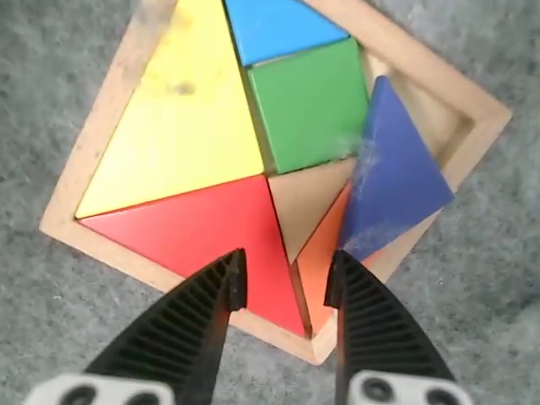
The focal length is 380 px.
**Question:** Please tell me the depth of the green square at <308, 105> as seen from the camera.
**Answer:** ~12.4 cm

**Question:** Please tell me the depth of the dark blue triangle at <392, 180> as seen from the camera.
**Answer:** ~12.6 cm

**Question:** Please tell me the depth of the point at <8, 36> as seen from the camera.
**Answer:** ~12.3 cm

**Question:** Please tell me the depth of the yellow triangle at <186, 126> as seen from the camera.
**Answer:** ~12.4 cm

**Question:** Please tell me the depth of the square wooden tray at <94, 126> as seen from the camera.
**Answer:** ~12.4 cm

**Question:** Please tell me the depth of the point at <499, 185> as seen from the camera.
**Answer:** ~14.5 cm

